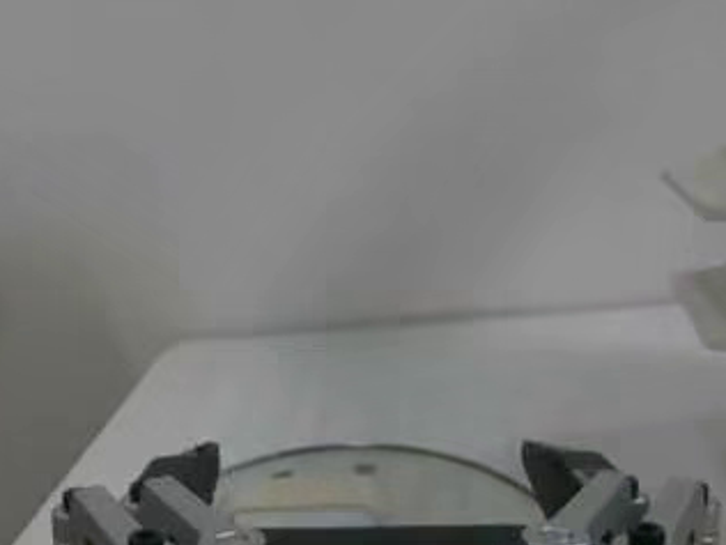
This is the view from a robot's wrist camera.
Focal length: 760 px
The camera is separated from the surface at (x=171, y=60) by 66.8 centimeters.
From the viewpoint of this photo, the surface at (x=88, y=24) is 66.4 centimeters away.
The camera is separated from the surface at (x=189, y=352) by 71.0 centimeters.
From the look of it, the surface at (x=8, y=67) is 68.2 centimeters from the camera.
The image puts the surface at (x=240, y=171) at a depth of 69.4 centimeters.
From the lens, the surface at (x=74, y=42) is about 67.0 centimeters away.
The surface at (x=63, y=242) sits 72.9 centimeters from the camera.
